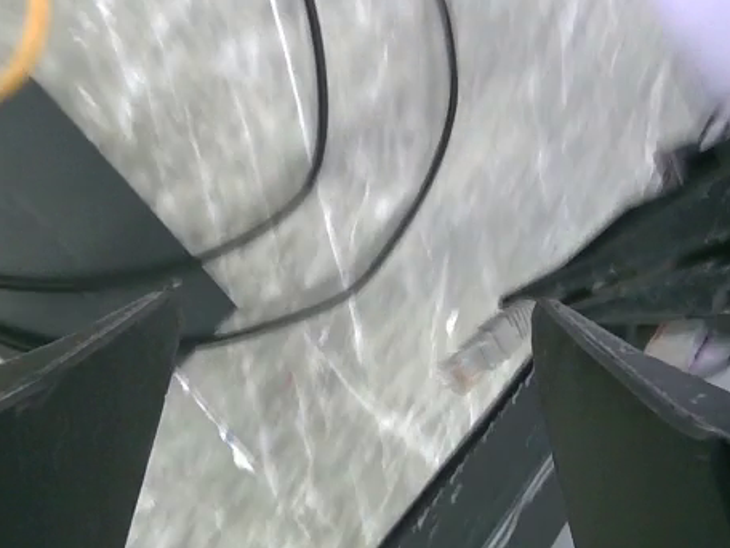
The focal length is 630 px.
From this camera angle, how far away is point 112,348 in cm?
11.5

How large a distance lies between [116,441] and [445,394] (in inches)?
14.43

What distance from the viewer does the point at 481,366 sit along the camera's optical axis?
213 millimetres

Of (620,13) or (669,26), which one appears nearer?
(620,13)

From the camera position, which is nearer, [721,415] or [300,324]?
[721,415]

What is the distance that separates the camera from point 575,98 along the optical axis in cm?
56.2

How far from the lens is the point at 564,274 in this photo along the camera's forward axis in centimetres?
22.7

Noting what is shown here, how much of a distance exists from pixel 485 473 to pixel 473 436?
29mm

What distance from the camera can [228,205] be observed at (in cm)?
38.0

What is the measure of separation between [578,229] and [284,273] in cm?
28.9

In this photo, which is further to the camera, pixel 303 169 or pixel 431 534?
pixel 431 534

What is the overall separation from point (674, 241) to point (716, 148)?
41 millimetres

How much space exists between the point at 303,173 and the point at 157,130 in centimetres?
9.5

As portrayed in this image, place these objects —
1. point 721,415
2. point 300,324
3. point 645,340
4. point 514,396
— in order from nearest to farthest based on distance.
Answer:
point 721,415 < point 645,340 < point 300,324 < point 514,396

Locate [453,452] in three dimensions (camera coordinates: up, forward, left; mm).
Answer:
(-130, 464, -65)

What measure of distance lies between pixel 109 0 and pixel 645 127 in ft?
1.671

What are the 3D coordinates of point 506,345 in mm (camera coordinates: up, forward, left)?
(-24, 218, -49)

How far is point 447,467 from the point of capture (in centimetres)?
46.2

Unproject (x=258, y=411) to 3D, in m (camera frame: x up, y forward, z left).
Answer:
(-0.082, 0.386, 0.064)

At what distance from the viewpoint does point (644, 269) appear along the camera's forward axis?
0.212 m

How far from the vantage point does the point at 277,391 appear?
1.289 ft

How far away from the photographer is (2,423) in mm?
83

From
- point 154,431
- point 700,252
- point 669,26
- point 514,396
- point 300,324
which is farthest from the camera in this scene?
point 669,26
